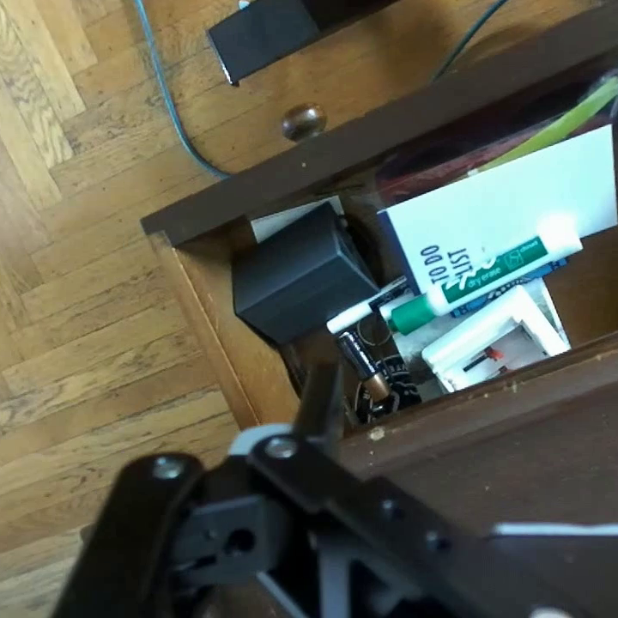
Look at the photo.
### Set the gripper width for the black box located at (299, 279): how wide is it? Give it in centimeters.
8.1 cm

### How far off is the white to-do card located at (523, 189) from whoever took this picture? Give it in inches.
13.2 in

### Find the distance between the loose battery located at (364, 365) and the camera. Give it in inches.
15.5 in

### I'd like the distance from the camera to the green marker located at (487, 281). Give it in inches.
14.2 in

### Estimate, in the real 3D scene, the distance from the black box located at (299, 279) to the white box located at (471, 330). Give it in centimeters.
10.2 cm

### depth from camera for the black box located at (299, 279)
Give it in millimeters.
357 mm

